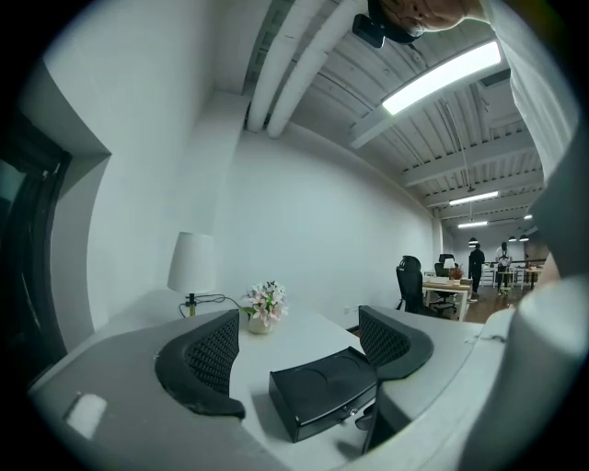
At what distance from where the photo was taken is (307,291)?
1357mm

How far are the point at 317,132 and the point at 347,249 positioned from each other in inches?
57.93

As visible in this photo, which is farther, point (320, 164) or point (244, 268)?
point (320, 164)

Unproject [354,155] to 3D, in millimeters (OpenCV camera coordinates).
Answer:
(810, -1122, 1683)

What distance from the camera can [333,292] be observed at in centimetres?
148.9

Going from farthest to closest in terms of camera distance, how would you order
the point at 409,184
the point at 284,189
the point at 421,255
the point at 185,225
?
the point at 421,255, the point at 409,184, the point at 284,189, the point at 185,225

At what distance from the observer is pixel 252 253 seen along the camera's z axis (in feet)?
3.81

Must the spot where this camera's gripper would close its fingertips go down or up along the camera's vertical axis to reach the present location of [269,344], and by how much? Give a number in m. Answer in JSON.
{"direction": "down", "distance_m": 0.343}

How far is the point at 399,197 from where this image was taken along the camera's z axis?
7.533 feet

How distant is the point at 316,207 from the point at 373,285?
55.26 inches

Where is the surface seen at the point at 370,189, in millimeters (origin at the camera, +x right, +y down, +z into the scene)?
(1108, -687, 1879)

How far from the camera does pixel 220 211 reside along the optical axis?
1.07 metres

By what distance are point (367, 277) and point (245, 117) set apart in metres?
2.41

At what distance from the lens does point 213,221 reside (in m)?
0.87

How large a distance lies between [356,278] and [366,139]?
1.81m

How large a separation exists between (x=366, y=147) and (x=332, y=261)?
1.85m

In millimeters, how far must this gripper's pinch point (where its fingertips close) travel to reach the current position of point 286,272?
1209

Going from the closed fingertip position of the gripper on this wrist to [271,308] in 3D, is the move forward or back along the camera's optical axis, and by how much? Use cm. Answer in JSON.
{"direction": "forward", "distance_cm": 37.3}

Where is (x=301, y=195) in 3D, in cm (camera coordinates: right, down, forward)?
(5.2, -41.4, 138.9)

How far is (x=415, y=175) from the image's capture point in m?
2.07

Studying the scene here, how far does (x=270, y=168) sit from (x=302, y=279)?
113.7 centimetres

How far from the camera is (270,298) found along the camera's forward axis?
51.1 cm

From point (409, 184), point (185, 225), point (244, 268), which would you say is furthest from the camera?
point (409, 184)

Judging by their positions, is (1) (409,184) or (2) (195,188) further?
(1) (409,184)

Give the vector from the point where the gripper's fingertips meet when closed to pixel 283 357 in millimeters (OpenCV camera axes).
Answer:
(-48, 339, 251)

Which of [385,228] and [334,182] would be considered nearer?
[334,182]

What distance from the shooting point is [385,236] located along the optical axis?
1961mm
